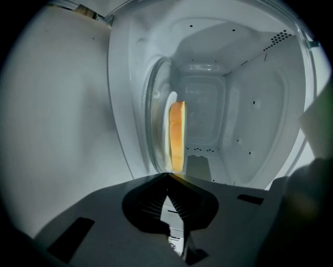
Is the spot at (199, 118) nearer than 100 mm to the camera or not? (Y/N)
N
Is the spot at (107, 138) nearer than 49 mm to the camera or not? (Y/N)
N
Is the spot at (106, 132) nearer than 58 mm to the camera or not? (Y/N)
N
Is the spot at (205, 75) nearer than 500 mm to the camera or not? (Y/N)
Y
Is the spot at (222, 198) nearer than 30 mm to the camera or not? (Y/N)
N
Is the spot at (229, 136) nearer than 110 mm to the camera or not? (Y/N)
N
